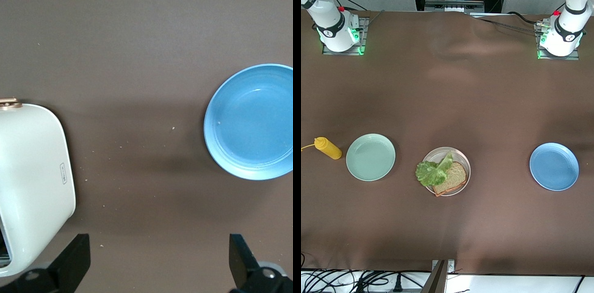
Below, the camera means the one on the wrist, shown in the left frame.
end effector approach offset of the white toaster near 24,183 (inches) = 6
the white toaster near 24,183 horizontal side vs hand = left
